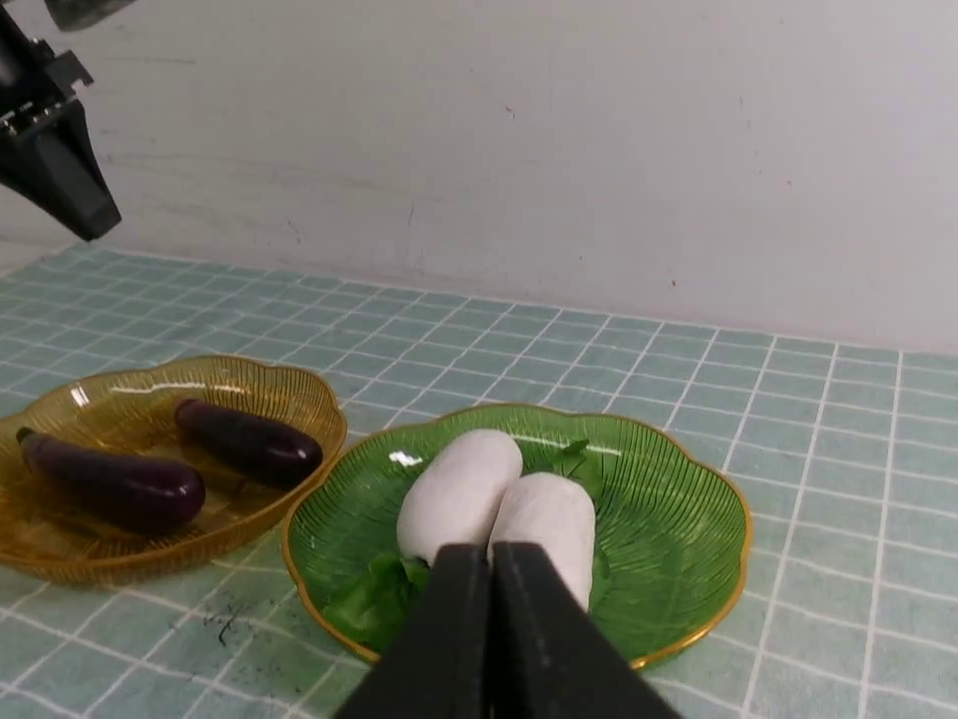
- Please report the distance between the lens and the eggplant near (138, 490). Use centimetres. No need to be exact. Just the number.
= 54
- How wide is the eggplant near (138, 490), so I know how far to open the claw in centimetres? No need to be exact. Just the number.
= 4
